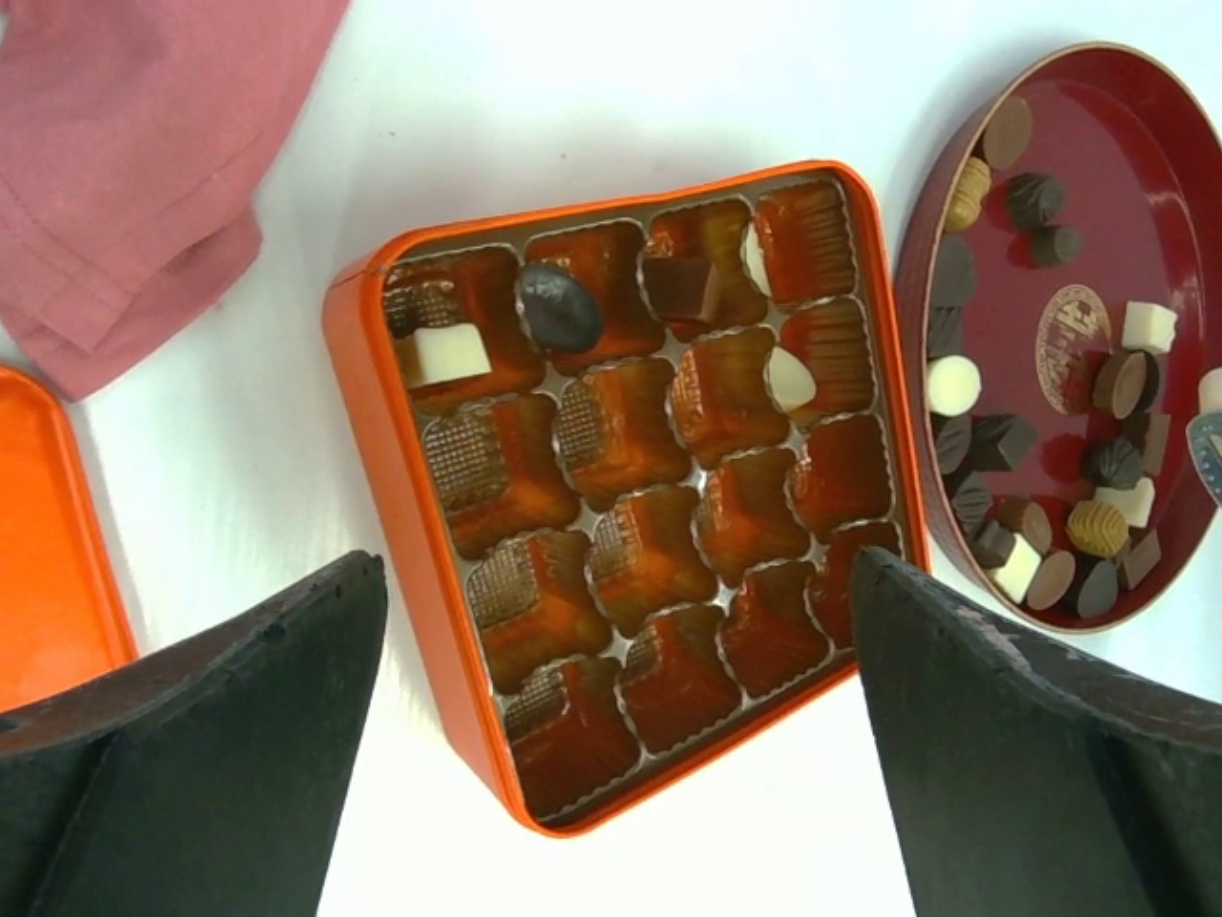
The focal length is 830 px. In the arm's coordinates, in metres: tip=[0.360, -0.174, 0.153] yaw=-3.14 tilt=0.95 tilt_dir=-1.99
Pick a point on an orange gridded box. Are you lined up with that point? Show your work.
Orange gridded box: pixel (632, 516)
Where the gripper would land if it went straight down: (456, 516)
Error right in the picture ≈ 0.068 m
Error up in the picture ≈ -0.006 m
Picture right, in the arm's axes = (cos(yaw), sin(yaw)) = (cos(-3.14), sin(-3.14)) = (-1.000, -0.002)
Picture up, in the arm's axes = (-sin(yaw), cos(yaw)) = (0.002, -1.000)
Move = error right × picture right + error up × picture up = 0.068 × (-1.000, -0.002) + (-0.006) × (0.002, -1.000) = (-0.068, 0.006) m
Goal = tip + move = (0.360, -0.174) + (-0.068, 0.006) = (0.292, -0.168) m
Distance to move = √((-0.068)² + 0.006²) = 0.068 m
Lined up (within 0.02 m)? 0.068 ≥ 0.02, so no
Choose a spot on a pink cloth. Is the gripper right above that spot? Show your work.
Pink cloth: pixel (115, 132)
Where the gripper would land if it went straight down: (456, 516)
Error right in the picture ≈ -0.078 m
Error up in the picture ≈ 0.094 m
Picture right, in the arm's axes = (cos(yaw), sin(yaw)) = (cos(-3.14), sin(-3.14)) = (-1.000, -0.002)
Picture up, in the arm's axes = (-sin(yaw), cos(yaw)) = (0.002, -1.000)
Move = error right × picture right + error up × picture up = -0.078 × (-1.000, -0.002) + 0.094 × (0.002, -1.000) = (0.078, -0.094) m
Goal = tip + move = (0.360, -0.174) + (0.078, -0.094) = (0.438, -0.268) m
Distance to move = √(0.078² + (-0.094)²) = 0.122 m
Lined up (within 0.02 m)? 0.122 ≥ 0.02, so no
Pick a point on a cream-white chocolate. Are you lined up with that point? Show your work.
Cream-white chocolate: pixel (953, 386)
Where the gripper would land if it went straight down: (456, 516)
Error right in the picture ≈ 0.246 m
Error up in the picture ≈ 0.042 m
Picture right, in the arm's axes = (cos(yaw), sin(yaw)) = (cos(-3.14), sin(-3.14)) = (-1.000, -0.002)
Picture up, in the arm's axes = (-sin(yaw), cos(yaw)) = (0.002, -1.000)
Move = error right × picture right + error up × picture up = 0.246 × (-1.000, -0.002) + 0.042 × (0.002, -1.000) = (-0.246, -0.042) m
Goal = tip + move = (0.360, -0.174) + (-0.246, -0.042) = (0.114, -0.216) m
Distance to move = √((-0.246)² + (-0.042)²) = 0.250 m
Lined up (within 0.02 m)? 0.250 ≥ 0.02, so no
